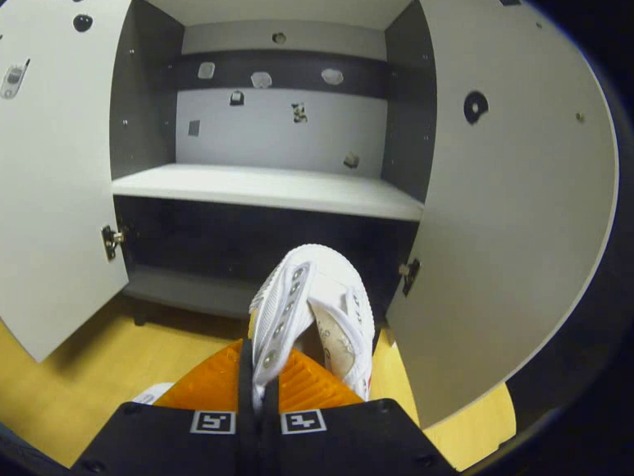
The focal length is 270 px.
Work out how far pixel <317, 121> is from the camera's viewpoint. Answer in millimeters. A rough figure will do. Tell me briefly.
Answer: 531 mm or so.
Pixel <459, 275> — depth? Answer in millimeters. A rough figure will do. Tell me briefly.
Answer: Roughly 243 mm.
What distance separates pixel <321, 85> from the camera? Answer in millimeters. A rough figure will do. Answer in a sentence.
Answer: Its depth is about 493 mm.
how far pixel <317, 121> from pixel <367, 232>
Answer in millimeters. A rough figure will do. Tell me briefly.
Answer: roughly 321 mm
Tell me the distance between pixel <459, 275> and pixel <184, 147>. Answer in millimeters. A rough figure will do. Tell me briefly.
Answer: Estimated: 622 mm.
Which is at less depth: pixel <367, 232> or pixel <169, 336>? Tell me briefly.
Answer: Going with pixel <169, 336>.
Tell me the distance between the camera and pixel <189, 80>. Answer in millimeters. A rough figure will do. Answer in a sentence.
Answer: The depth is 454 mm.
